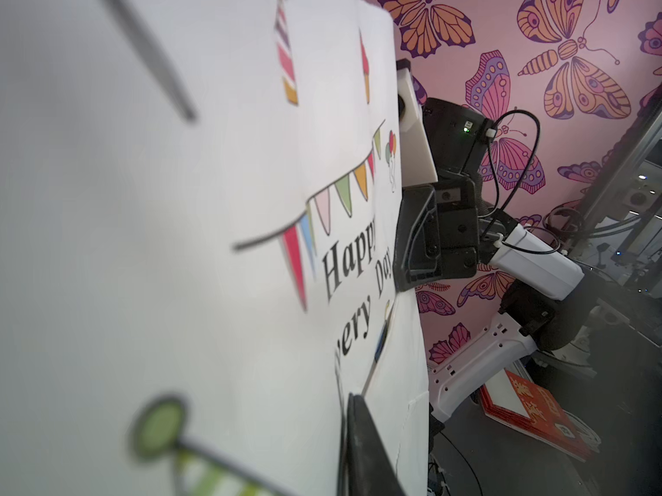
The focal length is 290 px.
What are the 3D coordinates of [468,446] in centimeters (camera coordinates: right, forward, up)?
(30.0, 62.6, -40.4)

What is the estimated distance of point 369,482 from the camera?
0.198 ft

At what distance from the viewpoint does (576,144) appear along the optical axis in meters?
0.590

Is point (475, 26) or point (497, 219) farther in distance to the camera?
point (475, 26)

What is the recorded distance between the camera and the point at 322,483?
0.061 m

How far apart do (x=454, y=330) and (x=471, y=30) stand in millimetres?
651

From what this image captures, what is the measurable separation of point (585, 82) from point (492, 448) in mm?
743

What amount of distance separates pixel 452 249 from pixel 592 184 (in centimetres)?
61.4

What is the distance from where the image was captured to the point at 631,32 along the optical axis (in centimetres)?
51.9

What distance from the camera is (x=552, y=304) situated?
41.3 cm

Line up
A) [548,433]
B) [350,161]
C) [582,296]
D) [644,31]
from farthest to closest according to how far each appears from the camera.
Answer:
[548,433] > [644,31] > [582,296] > [350,161]

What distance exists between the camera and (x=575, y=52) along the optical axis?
544 millimetres

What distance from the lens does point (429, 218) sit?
0.208 metres

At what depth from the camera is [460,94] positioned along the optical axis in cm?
60.3

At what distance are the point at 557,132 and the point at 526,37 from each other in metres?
0.186

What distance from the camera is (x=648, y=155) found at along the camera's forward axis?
21.71 inches

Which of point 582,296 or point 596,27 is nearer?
point 582,296

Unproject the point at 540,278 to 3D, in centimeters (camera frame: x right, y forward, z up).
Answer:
(28.4, 38.7, -3.8)

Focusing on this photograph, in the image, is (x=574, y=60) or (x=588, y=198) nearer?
(x=574, y=60)

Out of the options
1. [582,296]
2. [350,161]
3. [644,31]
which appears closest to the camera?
[350,161]

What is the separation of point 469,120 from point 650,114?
584 millimetres

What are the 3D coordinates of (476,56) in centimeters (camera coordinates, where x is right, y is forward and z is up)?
(29.3, 57.7, 36.2)

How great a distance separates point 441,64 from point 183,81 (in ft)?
2.266
